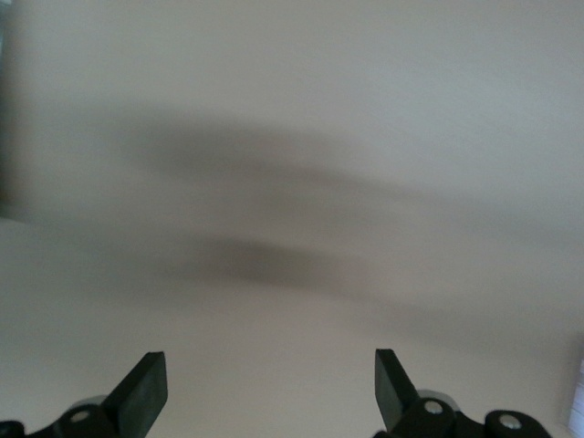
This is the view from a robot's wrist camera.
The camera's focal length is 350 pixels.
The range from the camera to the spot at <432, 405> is 0.103 metres.
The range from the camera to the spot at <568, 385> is 0.277 metres.
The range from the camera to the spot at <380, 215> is 0.247 metres.
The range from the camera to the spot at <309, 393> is 0.293 metres.
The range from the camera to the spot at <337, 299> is 0.268 metres.
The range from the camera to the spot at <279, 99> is 0.229 metres.
